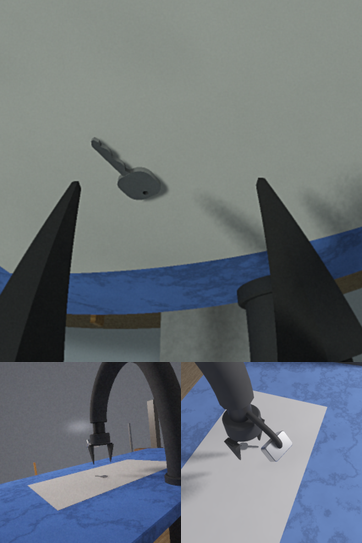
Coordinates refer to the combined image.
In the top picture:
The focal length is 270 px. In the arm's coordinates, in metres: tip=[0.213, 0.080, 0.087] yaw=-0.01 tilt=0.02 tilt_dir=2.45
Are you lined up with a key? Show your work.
Key: pixel (132, 178)
Spot straight below the gripper: (169, 118)
Gap right in the image: about -0.025 m
Gap up in the image: about -0.042 m
Image right, in the arm's axes = (cos(yaw), sin(yaw)) = (cos(-0.01), sin(-0.01)) = (1.000, -0.010)
Image up, in the arm's axes = (-sin(yaw), cos(yaw)) = (0.010, 1.000)
Move = gap right * image right + gap up * image up = -0.025 * (1.000, -0.010) + (-0.042) * (0.010, 1.000) = (-0.025, -0.042) m
Goal = tip + move = (0.213, 0.080) + (-0.025, -0.042) = (0.188, 0.038) m
Distance to move = sqrt((-0.025)^2 + (-0.042)^2) = 0.049 m
Lined up (within 0.02 m)? 0.049 >= 0.02, so no
